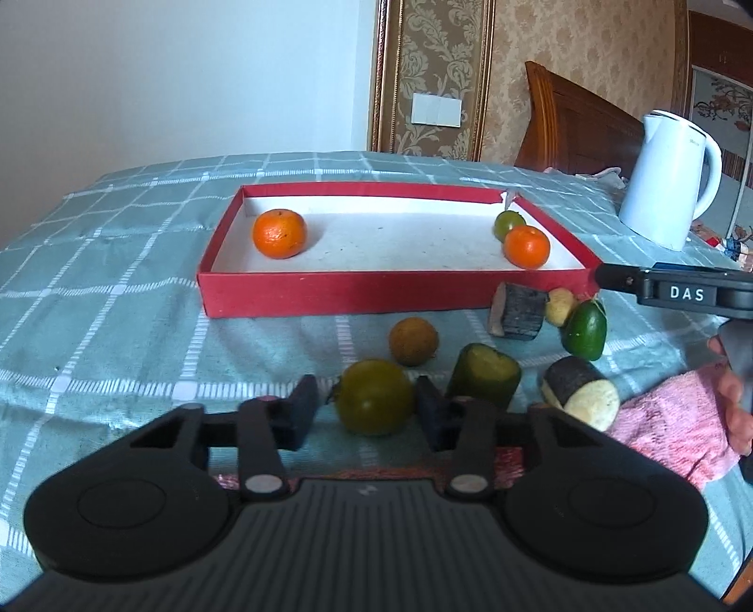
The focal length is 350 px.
the on-screen vertical direction for getting the wall switch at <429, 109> to the green fruit at <372, 394> is down
In the image, the wooden headboard at <576, 132> is, relative to the wall switch, on the right.
direction to move the brown round fruit at <414, 338> to reach the wooden headboard at <576, 132>, left or right: right
The answer for where the wall switch is vertically in the image relative to the shallow red box at <388, 247> is up.
In terms of distance from the viewer, the wooden headboard at <576, 132> is, compared with the shallow red box at <388, 247>, farther.
Left/right direction to push the wooden headboard at <576, 132> to the shallow red box at <388, 247>: left.
For the brown round fruit at <414, 338> versus the wooden headboard at <576, 132> in the camera frame, the vertical direction is down.
